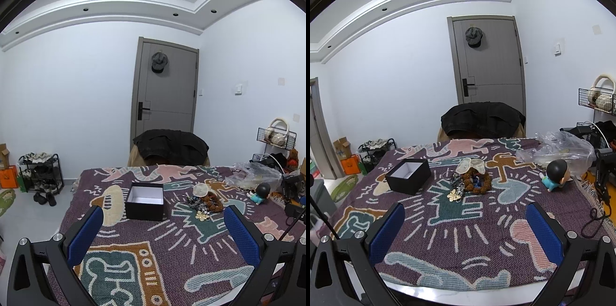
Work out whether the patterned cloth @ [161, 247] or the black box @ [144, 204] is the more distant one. The black box
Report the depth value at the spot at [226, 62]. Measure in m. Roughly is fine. About 1.22 m
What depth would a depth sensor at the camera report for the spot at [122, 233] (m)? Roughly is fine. About 0.32 m
